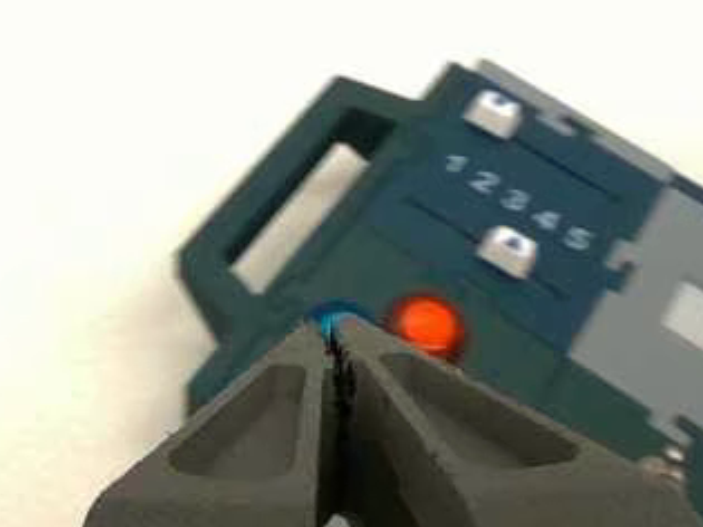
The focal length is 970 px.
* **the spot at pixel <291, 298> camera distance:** 377 millimetres
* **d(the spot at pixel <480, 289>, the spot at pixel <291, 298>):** 77 millimetres
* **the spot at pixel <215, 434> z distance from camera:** 97 millimetres
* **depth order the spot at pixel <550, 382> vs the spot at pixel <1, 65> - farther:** the spot at pixel <1, 65>
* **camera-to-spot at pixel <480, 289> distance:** 394 millimetres
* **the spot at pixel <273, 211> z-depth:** 410 millimetres
